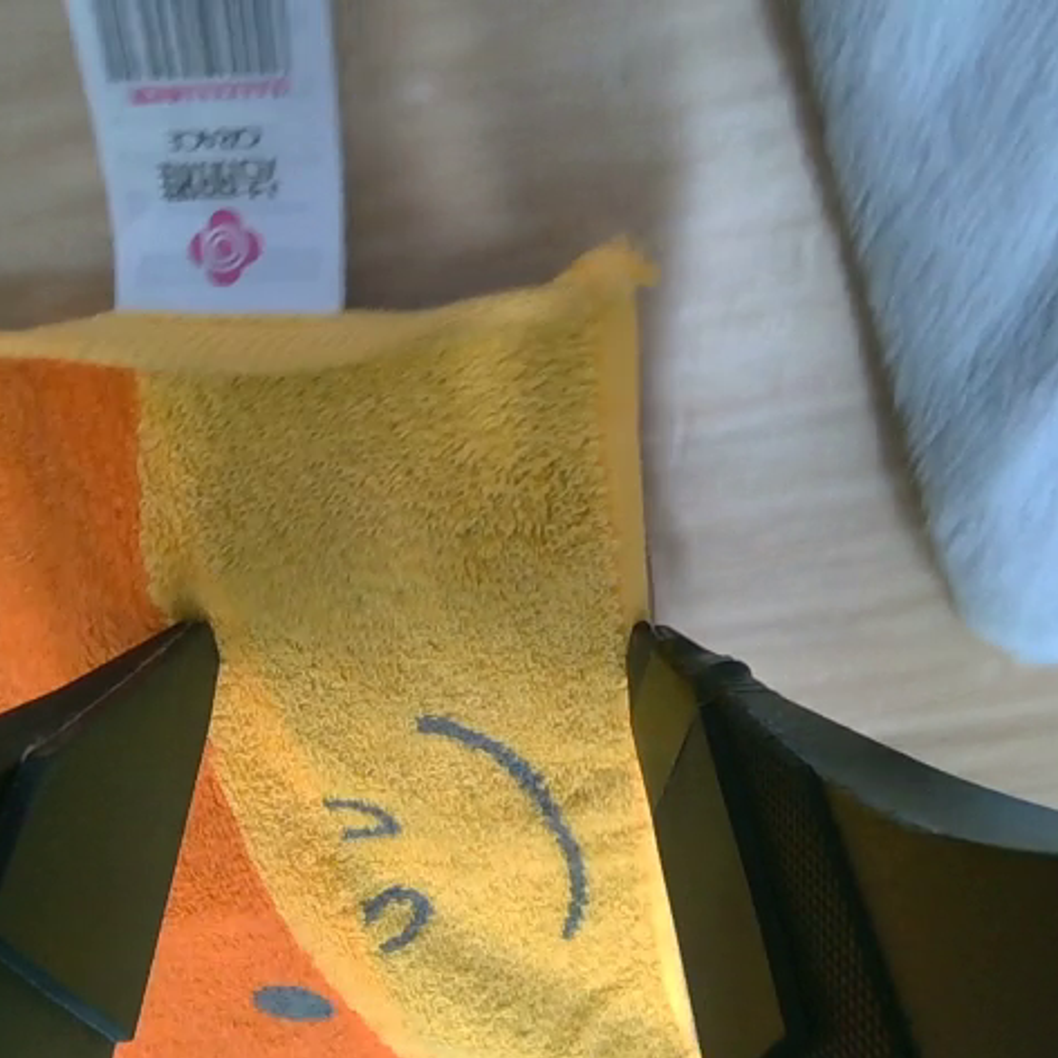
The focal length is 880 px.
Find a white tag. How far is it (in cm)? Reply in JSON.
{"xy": [211, 90], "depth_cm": 10.5}
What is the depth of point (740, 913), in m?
0.097
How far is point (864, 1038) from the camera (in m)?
0.073
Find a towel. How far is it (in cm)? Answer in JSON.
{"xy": [391, 503], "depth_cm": 13.5}
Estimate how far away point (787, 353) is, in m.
0.123
